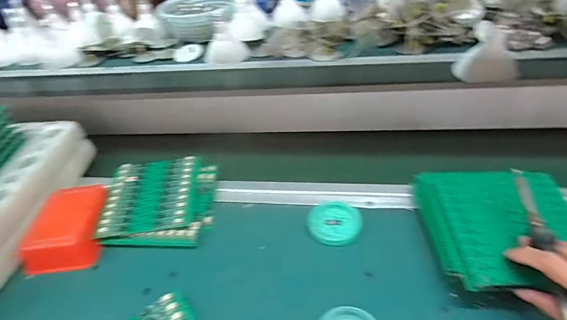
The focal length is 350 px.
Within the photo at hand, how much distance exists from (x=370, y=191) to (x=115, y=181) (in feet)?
1.286

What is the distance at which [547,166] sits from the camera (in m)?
0.551

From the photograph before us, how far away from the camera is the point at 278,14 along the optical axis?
1090 millimetres

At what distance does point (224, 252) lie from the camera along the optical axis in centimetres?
49.0

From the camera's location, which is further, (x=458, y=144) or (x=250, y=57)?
(x=250, y=57)

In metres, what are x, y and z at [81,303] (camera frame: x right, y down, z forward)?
(-0.257, 0.182, 0.444)

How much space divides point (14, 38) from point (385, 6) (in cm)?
115.1

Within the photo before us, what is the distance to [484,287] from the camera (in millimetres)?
339

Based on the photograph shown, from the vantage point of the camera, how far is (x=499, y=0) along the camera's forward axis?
85.1cm

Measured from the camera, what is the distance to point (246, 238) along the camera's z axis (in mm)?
497

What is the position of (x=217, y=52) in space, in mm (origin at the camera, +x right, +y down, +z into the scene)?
(-173, -284, 921)

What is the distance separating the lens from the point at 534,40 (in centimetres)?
75.9

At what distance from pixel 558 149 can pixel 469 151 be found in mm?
127

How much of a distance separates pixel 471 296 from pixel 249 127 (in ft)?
1.697

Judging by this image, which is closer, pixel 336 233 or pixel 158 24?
pixel 336 233

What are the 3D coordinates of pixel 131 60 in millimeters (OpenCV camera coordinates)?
(-451, -295, 1040)

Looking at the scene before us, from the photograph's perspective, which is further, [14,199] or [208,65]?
[208,65]

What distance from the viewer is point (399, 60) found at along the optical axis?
2.695ft

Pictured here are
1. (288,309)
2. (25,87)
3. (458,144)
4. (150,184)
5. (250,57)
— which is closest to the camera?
(288,309)

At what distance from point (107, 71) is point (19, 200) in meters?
0.602

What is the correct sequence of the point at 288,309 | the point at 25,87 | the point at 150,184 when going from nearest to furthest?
1. the point at 288,309
2. the point at 150,184
3. the point at 25,87

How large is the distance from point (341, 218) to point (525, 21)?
0.732m

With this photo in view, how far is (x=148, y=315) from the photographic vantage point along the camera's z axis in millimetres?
383
